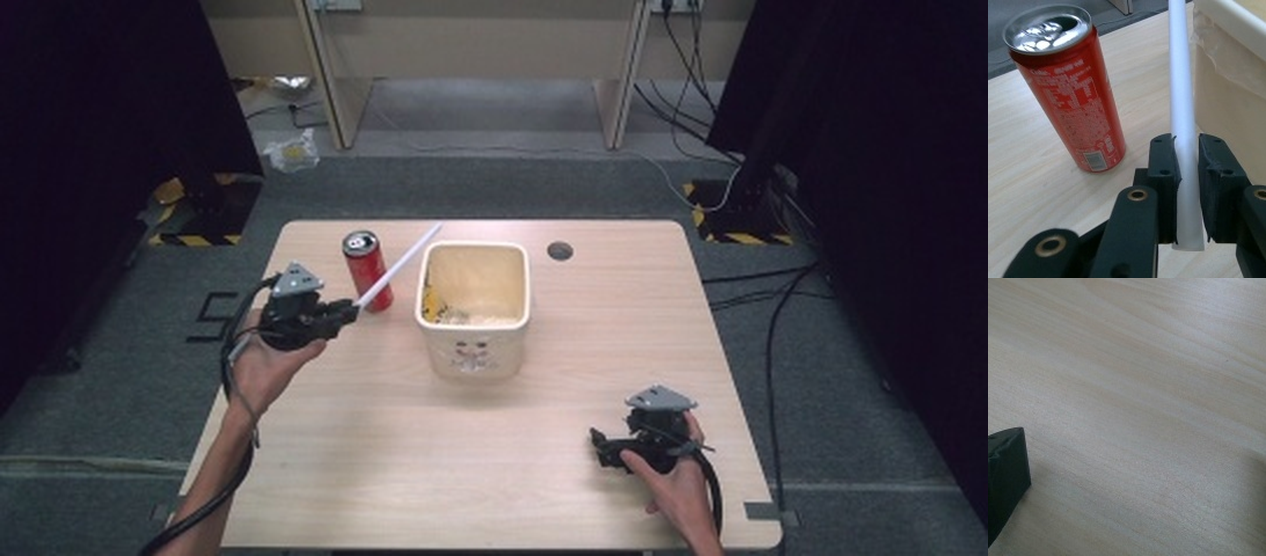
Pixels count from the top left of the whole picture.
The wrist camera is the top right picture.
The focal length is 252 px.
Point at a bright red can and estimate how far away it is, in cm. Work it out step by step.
Location: (1068, 92)
Opposite edges: (1039, 102), (1106, 72)
Size in pixels = √((1106 − 1039)² + (102 − 72)²) = 73 px
Physical size ≈ 5.2 cm
Distance from the camera = focal length × physical size / size in pixels = 252 × 5.2 / 73 = 18.0 cm
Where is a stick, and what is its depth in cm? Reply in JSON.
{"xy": [1183, 109], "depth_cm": 12.5}
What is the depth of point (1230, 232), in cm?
8.0
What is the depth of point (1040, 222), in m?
0.229
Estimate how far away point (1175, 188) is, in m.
0.079
